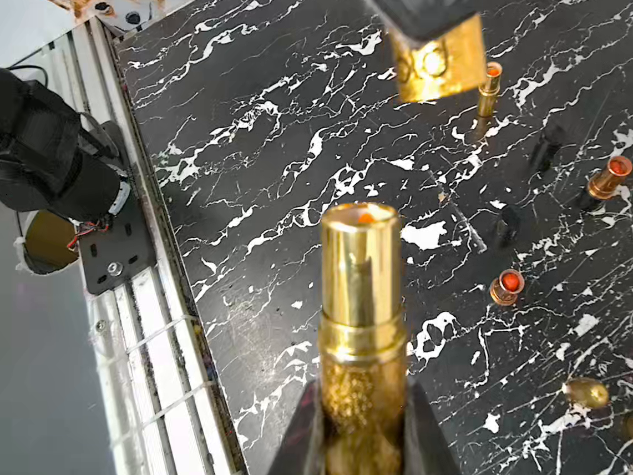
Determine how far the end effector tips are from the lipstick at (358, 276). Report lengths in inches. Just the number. 1.7
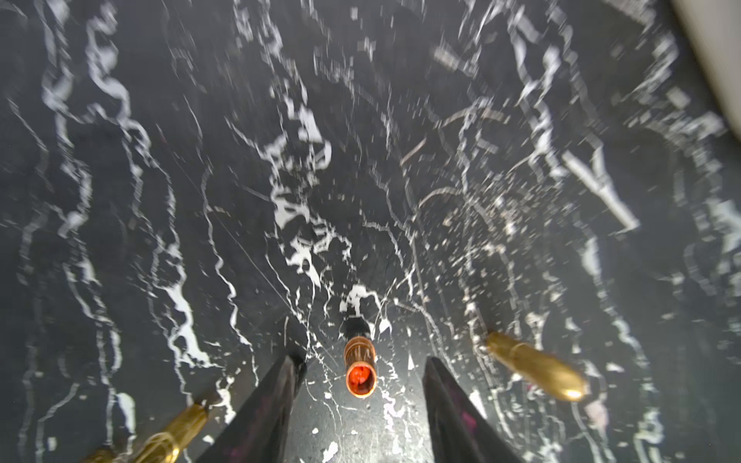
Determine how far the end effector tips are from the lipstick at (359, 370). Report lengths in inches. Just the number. 1.7
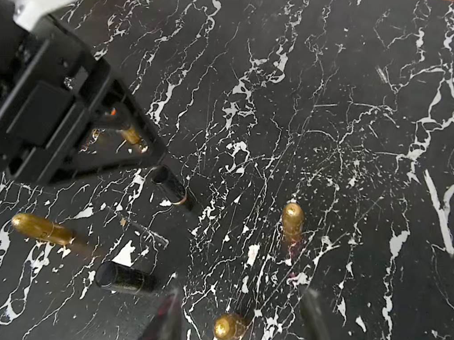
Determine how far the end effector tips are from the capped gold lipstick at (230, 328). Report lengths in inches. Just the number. 5.9
